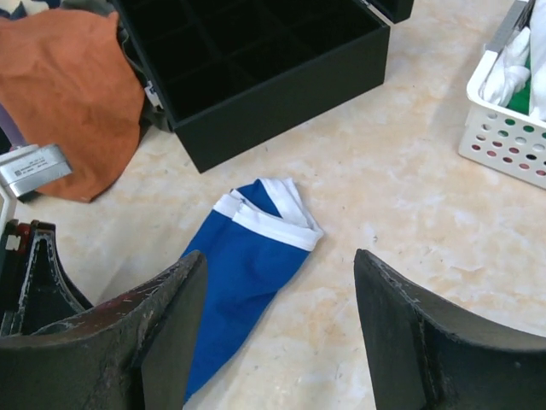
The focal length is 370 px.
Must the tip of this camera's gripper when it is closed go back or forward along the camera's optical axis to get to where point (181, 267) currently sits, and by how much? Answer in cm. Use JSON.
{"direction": "back", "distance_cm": 2.9}

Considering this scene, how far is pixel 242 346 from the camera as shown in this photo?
313mm

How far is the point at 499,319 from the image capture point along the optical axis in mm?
289

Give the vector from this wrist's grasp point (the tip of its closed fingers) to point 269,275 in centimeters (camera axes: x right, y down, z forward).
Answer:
(-0.6, 4.1, 17.7)

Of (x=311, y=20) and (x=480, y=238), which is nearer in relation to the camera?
(x=480, y=238)

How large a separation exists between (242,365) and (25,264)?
17.7 cm

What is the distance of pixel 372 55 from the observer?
387 mm

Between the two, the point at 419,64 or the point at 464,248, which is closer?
the point at 464,248

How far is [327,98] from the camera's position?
0.408 meters

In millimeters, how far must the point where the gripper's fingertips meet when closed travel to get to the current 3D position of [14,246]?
184

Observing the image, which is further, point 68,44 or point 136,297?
point 68,44

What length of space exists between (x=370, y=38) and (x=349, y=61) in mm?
29

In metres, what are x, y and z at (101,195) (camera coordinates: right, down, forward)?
(-0.191, -0.011, 0.420)

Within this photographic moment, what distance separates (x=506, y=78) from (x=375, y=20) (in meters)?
0.141

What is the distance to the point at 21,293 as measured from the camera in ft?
0.767

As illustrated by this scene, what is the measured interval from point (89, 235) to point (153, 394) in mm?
349

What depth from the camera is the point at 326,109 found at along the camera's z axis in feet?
1.387

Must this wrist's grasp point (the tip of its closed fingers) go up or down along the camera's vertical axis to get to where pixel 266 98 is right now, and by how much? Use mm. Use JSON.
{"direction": "up", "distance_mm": 127}

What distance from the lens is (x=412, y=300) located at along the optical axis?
0.299ft

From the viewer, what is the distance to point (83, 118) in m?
0.429

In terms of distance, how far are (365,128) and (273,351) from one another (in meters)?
0.251

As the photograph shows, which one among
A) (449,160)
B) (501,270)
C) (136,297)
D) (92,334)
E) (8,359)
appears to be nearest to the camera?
(8,359)

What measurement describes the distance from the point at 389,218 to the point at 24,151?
11.66 inches

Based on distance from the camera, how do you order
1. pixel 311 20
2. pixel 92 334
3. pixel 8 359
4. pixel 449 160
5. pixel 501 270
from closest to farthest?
1. pixel 8 359
2. pixel 92 334
3. pixel 501 270
4. pixel 449 160
5. pixel 311 20

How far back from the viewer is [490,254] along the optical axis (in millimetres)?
315

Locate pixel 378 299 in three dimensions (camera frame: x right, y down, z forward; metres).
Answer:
(0.032, 0.028, 0.109)

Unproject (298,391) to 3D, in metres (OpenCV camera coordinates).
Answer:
(0.020, 0.148, 0.290)
